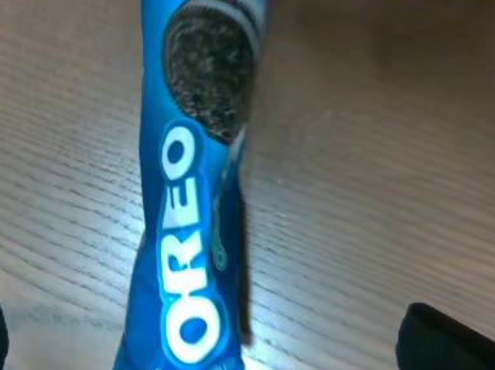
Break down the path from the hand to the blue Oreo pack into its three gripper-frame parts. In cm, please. It needs 0.6cm left, 5.6cm down and 3.6cm forward.
